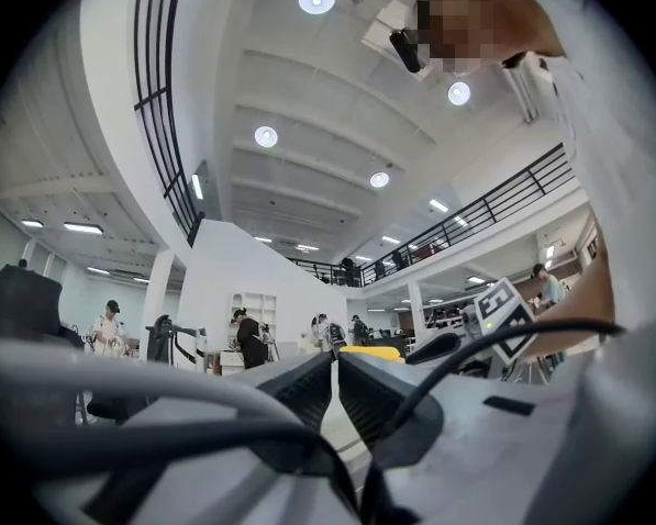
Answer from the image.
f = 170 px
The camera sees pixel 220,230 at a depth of 3.68 metres.
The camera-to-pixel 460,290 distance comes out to 6.52 metres.
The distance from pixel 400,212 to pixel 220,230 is 5.61 metres.
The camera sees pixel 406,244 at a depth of 5.27 metres.
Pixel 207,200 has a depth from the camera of 4.99 metres.
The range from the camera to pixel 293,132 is 4.04 metres.
